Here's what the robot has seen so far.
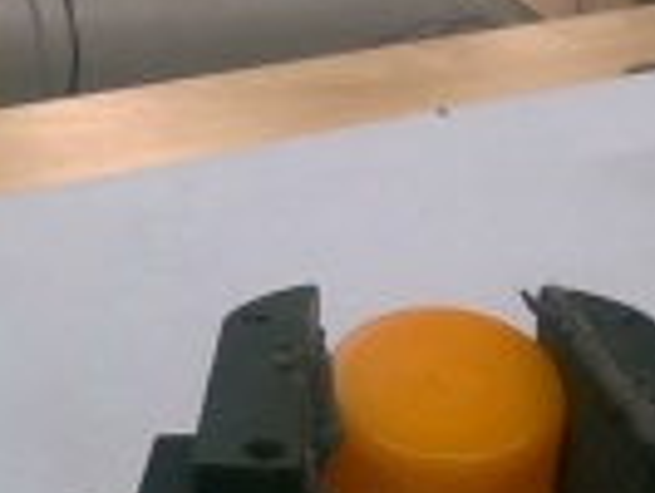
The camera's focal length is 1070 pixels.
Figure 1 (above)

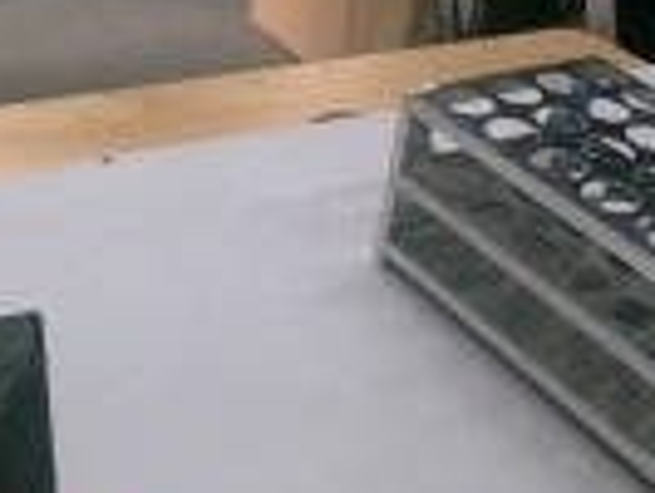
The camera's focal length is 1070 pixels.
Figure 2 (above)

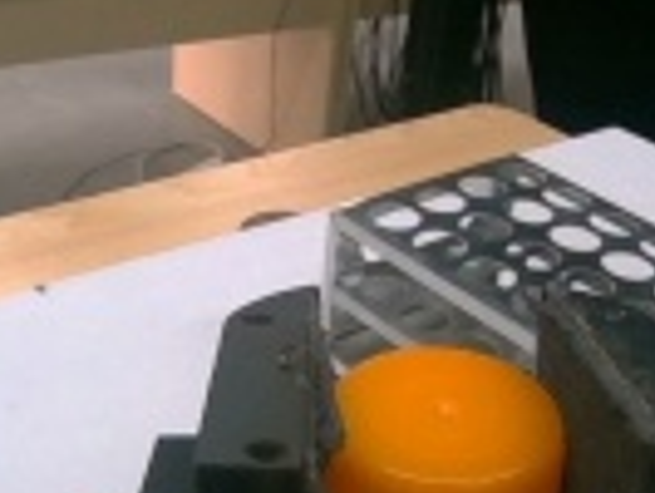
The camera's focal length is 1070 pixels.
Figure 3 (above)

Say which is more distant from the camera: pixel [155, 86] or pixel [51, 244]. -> Probably pixel [155, 86].
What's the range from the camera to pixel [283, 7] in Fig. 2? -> Approximately 235.0 centimetres.
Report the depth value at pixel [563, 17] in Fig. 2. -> Pixel [563, 17] in Fig. 2 sits about 165.0 centimetres away.
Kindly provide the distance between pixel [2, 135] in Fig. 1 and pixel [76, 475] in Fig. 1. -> I'd say 23.0 centimetres.
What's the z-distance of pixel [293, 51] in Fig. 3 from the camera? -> It's 197.7 centimetres away.
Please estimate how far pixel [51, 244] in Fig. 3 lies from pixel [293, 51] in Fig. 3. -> Straight line: 148.2 centimetres.
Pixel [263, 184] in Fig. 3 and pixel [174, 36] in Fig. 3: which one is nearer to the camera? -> It's pixel [263, 184] in Fig. 3.
